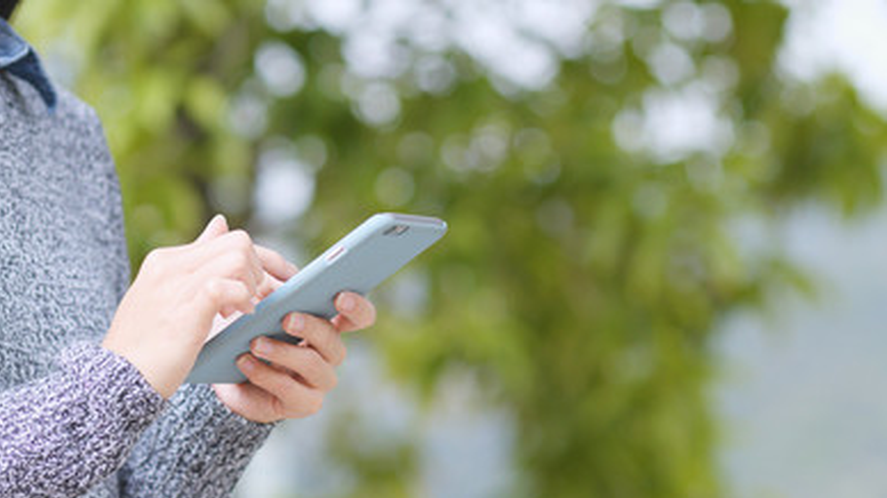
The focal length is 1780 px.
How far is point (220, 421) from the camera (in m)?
1.054
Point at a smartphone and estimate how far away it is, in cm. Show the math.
Pixel: (321, 288)
Edges: (188, 378), (435, 218)
Apparent size = √((435 - 188)² + (378 - 218)²) = 294 px
Actual size ≈ 15.0 cm
Distance from the camera = focal length · actual size / apparent size = 1780 · 15.0 / 294 = 90.8 cm
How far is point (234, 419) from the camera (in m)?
1.047
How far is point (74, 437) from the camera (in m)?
0.862
